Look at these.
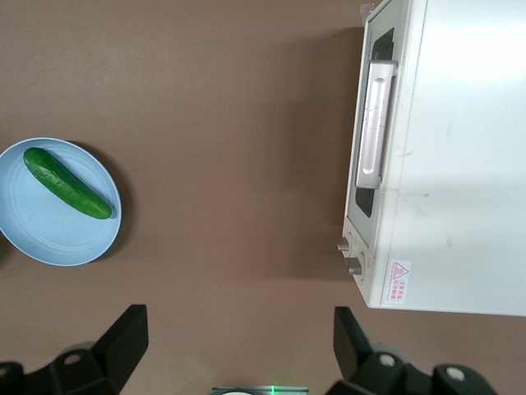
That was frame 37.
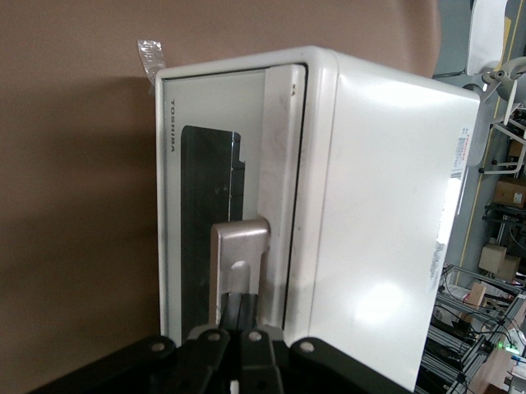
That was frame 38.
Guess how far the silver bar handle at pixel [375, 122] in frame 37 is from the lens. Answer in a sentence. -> The depth at the silver bar handle at pixel [375, 122] in frame 37 is 33.0 cm.
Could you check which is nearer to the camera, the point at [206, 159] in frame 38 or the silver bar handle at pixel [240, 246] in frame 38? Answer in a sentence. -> When the point at [206, 159] in frame 38 and the silver bar handle at pixel [240, 246] in frame 38 are compared by distance to the camera, the closer is the silver bar handle at pixel [240, 246] in frame 38.
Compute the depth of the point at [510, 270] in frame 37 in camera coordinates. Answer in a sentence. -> Looking through the camera, the point at [510, 270] in frame 37 is about 35.4 cm away.
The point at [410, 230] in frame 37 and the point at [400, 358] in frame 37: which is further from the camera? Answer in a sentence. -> Between the point at [410, 230] in frame 37 and the point at [400, 358] in frame 37, the one lying at greater depth is the point at [410, 230] in frame 37.
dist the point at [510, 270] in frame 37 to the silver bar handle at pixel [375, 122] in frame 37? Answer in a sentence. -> Between the point at [510, 270] in frame 37 and the silver bar handle at pixel [375, 122] in frame 37, the distance is 22.9 cm.
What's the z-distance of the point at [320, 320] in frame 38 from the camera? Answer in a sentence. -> The distance from the camera to the point at [320, 320] in frame 38 comes out to 17.5 cm.
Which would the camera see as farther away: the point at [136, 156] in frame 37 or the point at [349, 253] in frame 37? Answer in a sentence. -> Looking at the point at [136, 156] in frame 37 and the point at [349, 253] in frame 37, the one further back is the point at [136, 156] in frame 37.
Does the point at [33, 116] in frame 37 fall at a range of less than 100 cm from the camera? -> yes
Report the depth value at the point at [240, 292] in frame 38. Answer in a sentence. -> The point at [240, 292] in frame 38 sits 14.7 cm from the camera.
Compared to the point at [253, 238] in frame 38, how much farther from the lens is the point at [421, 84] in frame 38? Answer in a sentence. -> The offset in depth of the point at [421, 84] in frame 38 relative to the point at [253, 238] in frame 38 is 3.6 cm.
